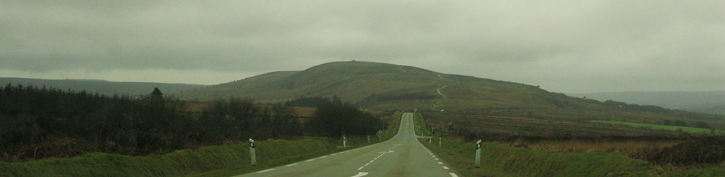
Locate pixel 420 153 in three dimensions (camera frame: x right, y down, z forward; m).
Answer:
(4.06, 4.58, 31.42)

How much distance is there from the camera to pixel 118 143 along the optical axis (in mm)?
16172

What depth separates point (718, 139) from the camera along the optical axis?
11859 mm

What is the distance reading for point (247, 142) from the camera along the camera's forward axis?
26.2 m

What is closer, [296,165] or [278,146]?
[296,165]

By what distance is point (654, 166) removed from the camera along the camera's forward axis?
10.6 meters

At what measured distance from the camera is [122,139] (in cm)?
1645

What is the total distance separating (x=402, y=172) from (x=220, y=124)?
4385cm

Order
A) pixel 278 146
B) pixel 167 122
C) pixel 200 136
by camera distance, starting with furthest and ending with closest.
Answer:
1. pixel 167 122
2. pixel 278 146
3. pixel 200 136

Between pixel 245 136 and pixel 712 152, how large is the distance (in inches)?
938

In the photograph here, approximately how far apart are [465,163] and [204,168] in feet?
41.4

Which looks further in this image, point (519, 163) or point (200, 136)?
point (200, 136)

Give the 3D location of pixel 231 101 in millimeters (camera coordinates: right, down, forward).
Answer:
(-22167, 2217, 76000)

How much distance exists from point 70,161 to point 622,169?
49.0 feet

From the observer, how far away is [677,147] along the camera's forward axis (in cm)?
1164

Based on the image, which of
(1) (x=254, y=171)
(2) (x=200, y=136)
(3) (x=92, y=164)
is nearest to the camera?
(3) (x=92, y=164)

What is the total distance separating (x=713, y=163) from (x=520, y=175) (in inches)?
299

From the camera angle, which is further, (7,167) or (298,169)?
(298,169)

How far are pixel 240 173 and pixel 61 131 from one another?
621 centimetres

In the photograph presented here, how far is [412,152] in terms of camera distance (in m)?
33.9

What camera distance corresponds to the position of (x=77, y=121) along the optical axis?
693 inches

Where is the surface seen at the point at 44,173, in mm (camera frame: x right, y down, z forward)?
(-8231, 2186, 11602)

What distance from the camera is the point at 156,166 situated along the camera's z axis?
15.9 meters
